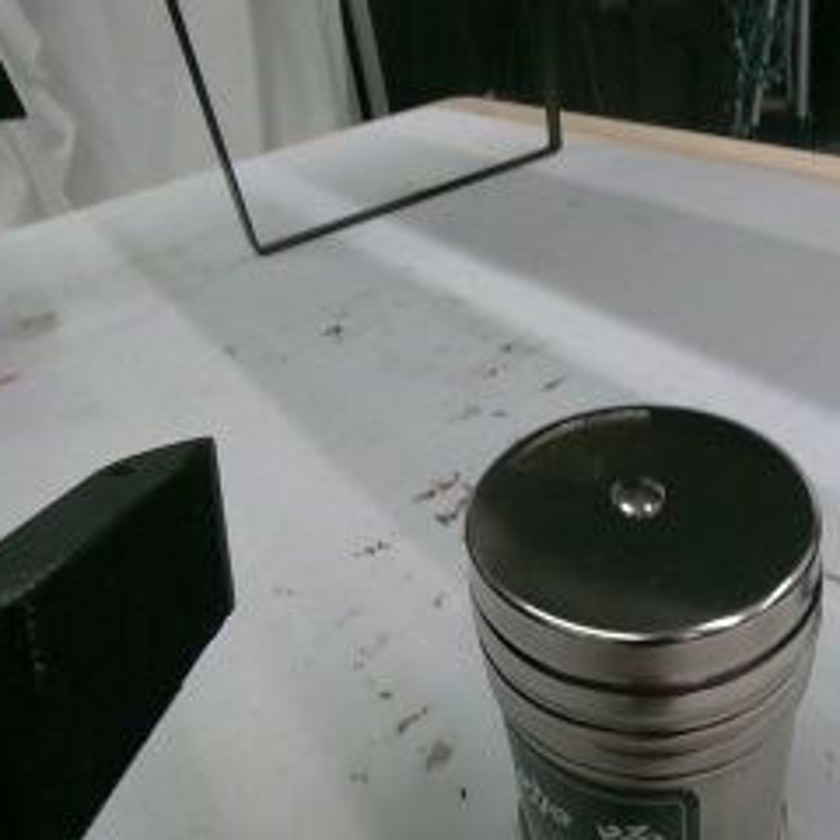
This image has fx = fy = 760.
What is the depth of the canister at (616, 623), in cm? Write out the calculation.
Actual size: about 3.6 cm
Edges: (477, 623), (817, 623)
Apparent size = 817 - 477 = 340 px
Distance from the camera = focal length * actual size / apparent size = 760 * 3.6 / 340 = 8.0 cm
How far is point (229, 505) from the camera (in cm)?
22.4
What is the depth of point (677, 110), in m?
2.006
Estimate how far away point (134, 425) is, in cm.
26.8
